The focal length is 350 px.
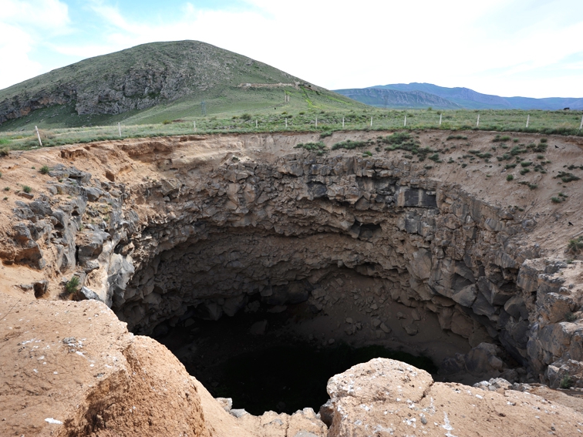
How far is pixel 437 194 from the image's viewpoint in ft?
59.8

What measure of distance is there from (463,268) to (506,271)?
2785mm

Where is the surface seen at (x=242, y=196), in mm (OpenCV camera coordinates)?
(-3003, -1322, 21084)

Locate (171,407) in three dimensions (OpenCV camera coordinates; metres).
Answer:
(-2.37, 3.74, 6.78)

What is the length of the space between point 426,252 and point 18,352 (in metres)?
18.0

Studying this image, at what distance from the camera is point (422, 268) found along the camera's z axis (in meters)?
19.4

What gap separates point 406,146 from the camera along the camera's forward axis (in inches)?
797

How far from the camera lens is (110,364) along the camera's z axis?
6239 mm

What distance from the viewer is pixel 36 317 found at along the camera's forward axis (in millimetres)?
7420

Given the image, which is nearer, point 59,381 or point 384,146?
point 59,381

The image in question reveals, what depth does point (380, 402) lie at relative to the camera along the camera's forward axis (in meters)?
7.29

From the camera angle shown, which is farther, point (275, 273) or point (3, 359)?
point (275, 273)

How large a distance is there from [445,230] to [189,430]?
1536 cm

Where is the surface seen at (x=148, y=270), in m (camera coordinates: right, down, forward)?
(-8.11, 2.97, 19.40)

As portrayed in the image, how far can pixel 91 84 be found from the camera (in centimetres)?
5235

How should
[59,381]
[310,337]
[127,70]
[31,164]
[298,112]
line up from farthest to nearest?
[127,70], [298,112], [310,337], [31,164], [59,381]

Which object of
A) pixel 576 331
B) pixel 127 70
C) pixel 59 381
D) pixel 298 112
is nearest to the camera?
pixel 59 381

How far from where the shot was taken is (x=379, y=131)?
883 inches

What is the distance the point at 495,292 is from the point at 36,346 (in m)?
17.2

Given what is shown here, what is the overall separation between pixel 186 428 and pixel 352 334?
17.6 m

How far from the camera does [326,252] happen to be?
23.2m

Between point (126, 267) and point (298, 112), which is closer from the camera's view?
point (126, 267)

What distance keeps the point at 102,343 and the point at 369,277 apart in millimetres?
19266
